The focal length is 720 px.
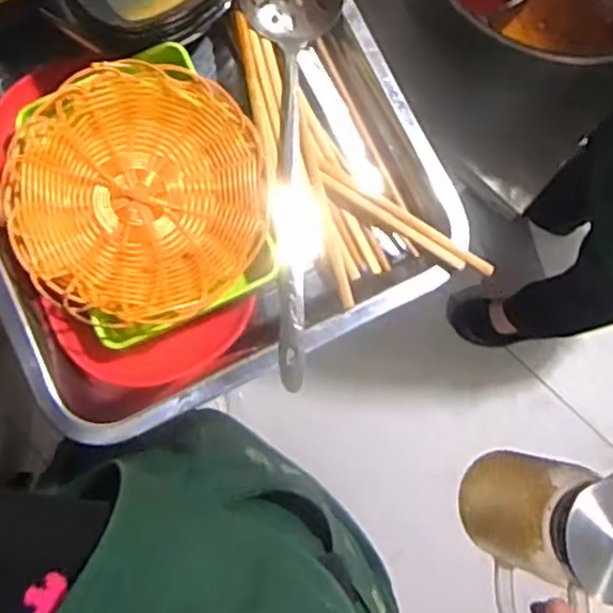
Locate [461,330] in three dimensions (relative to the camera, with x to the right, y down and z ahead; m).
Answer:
(0.314, 0.043, 1.488)

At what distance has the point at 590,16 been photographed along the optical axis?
71.1 centimetres

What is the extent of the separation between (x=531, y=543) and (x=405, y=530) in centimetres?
86.6

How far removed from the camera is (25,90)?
46.6 cm

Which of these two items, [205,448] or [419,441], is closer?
[205,448]

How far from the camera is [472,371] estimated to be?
4.928 feet

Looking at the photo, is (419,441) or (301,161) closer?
(301,161)

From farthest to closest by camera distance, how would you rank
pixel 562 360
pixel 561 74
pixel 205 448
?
pixel 562 360 → pixel 561 74 → pixel 205 448

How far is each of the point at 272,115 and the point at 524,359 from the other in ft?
3.718

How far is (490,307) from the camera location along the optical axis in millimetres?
1452

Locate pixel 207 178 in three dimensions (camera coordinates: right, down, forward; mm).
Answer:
(-61, -80, 436)

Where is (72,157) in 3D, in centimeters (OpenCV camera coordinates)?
(-14.5, -9.2, 43.0)

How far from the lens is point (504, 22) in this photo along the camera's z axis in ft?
2.308

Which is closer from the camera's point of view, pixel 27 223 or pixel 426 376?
pixel 27 223

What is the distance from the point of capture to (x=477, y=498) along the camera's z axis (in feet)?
2.338

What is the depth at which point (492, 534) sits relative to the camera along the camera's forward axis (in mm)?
707

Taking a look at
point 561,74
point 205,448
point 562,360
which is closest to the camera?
point 205,448

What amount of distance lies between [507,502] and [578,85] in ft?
1.362

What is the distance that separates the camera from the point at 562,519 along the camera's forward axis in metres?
0.588

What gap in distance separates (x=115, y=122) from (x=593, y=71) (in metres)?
0.510

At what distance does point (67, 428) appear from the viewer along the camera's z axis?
426 mm

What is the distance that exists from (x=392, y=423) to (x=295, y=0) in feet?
3.818

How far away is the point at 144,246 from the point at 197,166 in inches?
2.31
